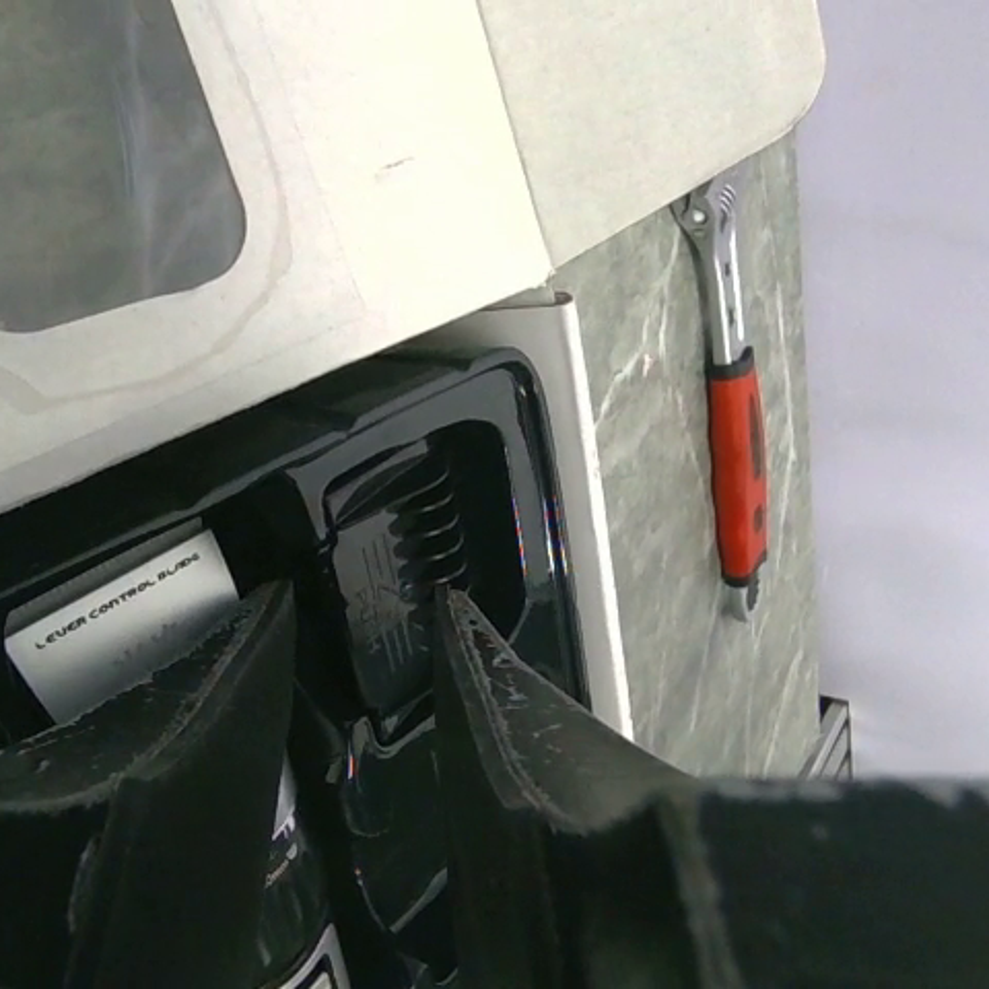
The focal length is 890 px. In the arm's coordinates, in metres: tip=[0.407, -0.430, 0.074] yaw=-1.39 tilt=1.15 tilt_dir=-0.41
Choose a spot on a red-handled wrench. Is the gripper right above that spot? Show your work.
Red-handled wrench: pixel (730, 441)
Going straight down, the gripper lands at: (344, 602)
Error right in the image ≈ 0.288 m
Error up in the image ≈ 0.039 m
Image right, in the arm's axes = (cos(yaw), sin(yaw)) = (cos(-1.39), sin(-1.39)) = (0.180, -0.984)
Image up, in the arm's axes = (-sin(yaw), cos(yaw)) = (0.984, 0.180)
Move = error right * image right + error up * image up = 0.288 * (0.180, -0.984) + 0.039 * (0.984, 0.180) = (0.090, -0.276) m
Goal = tip + move = (0.407, -0.430) + (0.090, -0.276) = (0.497, -0.706) m
Distance to move = sqrt(0.090^2 + (-0.276)^2) = 0.290 m
Lined up (within 0.02 m)? 0.290 >= 0.02, so no
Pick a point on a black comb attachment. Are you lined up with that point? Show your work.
Black comb attachment: pixel (400, 577)
Going straight down, the gripper lands at: (344, 602)
Error right in the image ≈ 0.015 m
Error up in the image ≈ 0.003 m
Image right, in the arm's axes = (cos(yaw), sin(yaw)) = (cos(-1.39), sin(-1.39)) = (0.180, -0.984)
Image up, in the arm's axes = (-sin(yaw), cos(yaw)) = (0.984, 0.180)
Move = error right * image right + error up * image up = 0.015 * (0.180, -0.984) + 0.003 * (0.984, 0.180) = (0.006, -0.014) m
Goal = tip + move = (0.407, -0.430) + (0.006, -0.014) = (0.413, -0.444) m
Distance to move = sqrt(0.006^2 + (-0.014)^2) = 0.015 m
Lined up (within 0.02 m)? 0.015 < 0.02, so yes
